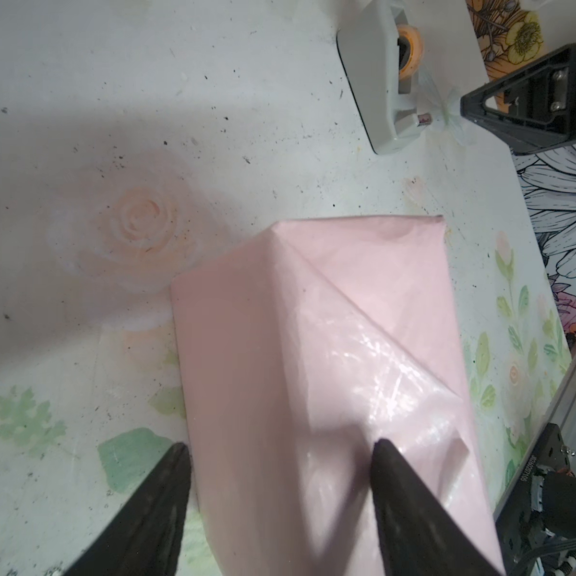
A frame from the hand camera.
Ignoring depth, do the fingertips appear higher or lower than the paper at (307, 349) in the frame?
lower
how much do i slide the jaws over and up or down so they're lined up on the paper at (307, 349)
7 mm to the right, 35 mm up
